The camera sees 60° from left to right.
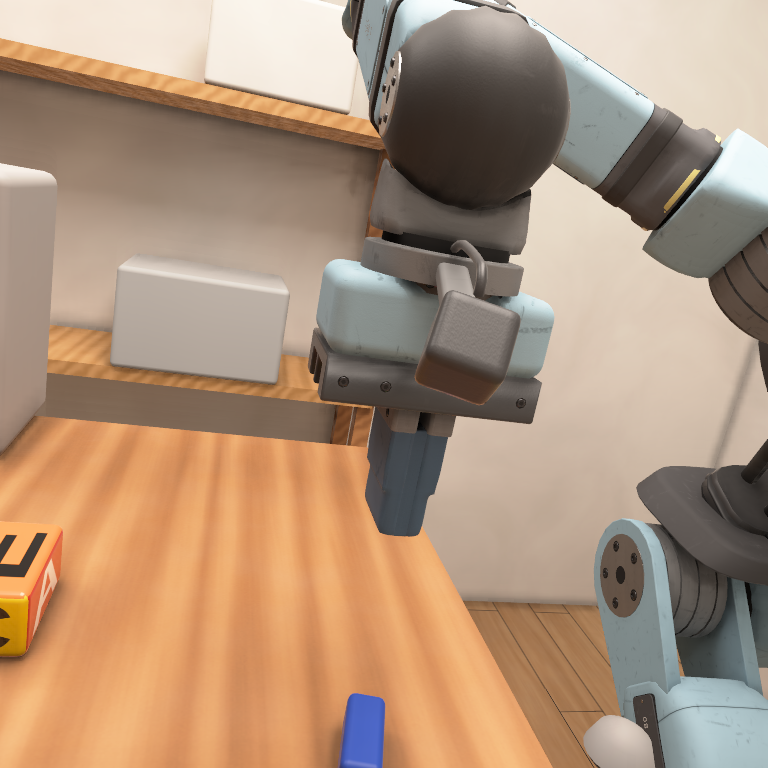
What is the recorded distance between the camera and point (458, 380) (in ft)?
0.64

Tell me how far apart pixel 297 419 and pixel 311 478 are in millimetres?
1259

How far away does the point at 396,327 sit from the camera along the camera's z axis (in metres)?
0.27

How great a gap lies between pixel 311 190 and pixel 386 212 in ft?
5.04

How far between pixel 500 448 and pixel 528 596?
562 millimetres

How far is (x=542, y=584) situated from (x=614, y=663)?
1.42 meters

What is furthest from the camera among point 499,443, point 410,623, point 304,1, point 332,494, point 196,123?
point 499,443

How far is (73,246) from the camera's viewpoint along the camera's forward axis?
1.65m

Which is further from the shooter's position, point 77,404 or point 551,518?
point 551,518

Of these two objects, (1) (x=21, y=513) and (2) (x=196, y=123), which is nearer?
(1) (x=21, y=513)

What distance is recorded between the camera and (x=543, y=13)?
5.668 feet

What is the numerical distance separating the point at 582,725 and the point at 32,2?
2177 millimetres

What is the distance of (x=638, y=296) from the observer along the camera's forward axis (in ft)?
6.62

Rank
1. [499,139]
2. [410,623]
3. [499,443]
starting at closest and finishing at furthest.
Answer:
[499,139] < [410,623] < [499,443]

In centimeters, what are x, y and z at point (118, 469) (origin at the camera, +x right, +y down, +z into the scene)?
(-23.7, 7.6, 59.9)

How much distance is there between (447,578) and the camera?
52.1 centimetres

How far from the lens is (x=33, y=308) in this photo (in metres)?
0.61

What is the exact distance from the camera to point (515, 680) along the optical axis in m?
1.86

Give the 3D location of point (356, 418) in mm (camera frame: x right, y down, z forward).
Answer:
(-66, 83, 1617)

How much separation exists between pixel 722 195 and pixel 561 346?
1.50 m

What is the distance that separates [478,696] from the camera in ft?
1.30

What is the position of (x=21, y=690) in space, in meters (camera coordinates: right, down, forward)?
(-0.183, 0.155, 0.339)
